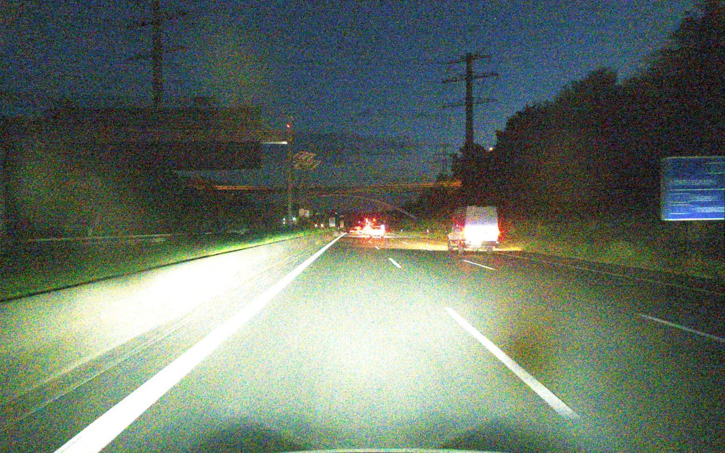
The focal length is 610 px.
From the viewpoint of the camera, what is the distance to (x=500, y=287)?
15.5 metres

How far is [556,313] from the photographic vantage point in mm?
10824

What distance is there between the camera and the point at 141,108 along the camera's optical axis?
1693 inches

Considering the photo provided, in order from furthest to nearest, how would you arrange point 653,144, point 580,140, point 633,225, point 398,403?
point 580,140
point 653,144
point 633,225
point 398,403

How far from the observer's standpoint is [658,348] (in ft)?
25.6

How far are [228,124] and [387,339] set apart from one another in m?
37.1

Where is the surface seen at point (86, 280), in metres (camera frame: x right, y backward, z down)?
(-3.45, -7.46, 0.67)

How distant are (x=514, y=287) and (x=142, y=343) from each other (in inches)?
398

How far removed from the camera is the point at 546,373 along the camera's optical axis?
641 cm

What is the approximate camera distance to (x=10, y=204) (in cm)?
4472

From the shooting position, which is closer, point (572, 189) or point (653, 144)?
point (653, 144)

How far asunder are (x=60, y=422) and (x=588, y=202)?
4567 centimetres

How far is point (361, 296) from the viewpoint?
42.9 ft

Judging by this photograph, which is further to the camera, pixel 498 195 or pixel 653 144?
pixel 498 195

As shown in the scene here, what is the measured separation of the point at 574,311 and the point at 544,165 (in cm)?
5464

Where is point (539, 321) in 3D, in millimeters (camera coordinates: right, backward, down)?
(2775, -9892, 1529)

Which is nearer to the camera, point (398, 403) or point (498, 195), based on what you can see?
point (398, 403)

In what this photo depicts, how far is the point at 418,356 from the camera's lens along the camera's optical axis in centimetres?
708

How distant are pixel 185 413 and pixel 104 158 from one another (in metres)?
42.2

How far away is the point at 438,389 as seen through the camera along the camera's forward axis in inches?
223

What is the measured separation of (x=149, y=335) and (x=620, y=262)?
78.7 feet

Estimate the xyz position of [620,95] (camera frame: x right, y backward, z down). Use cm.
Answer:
(2304, -5570, -1107)

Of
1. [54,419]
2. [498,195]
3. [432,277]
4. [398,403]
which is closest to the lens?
[54,419]
